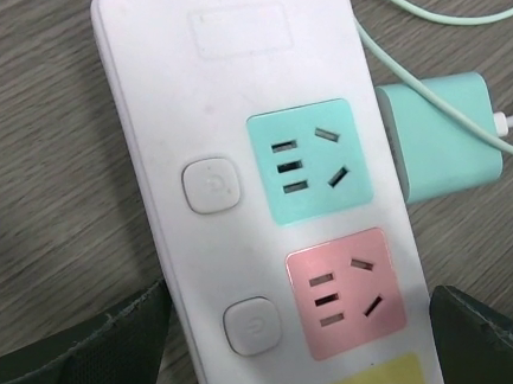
> What is the remaining forward travel for the fingers to reach the strip at column 292, row 189?
17 mm
> Find the distance between the teal plug at column 444, row 134 and the camera.
157 mm
> Should the hand be moved left or right to match up with the teal plug at column 444, row 134?
right
> How far across, left or right, is the strip at column 292, row 189 from the jaws?
left 3 mm
